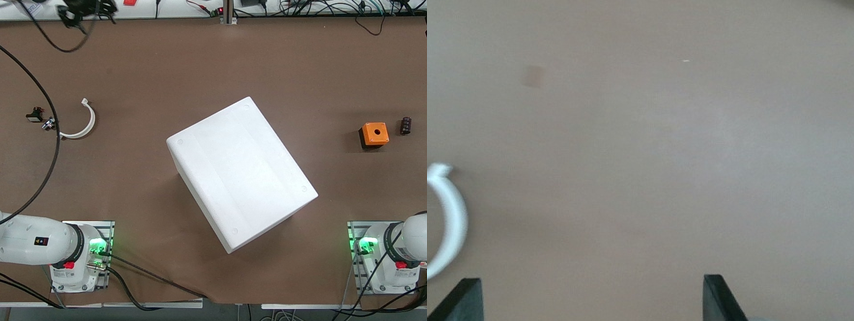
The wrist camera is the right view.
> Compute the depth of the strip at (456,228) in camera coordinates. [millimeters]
486 mm.
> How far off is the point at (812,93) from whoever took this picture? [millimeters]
556 mm.
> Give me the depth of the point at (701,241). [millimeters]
545 mm.
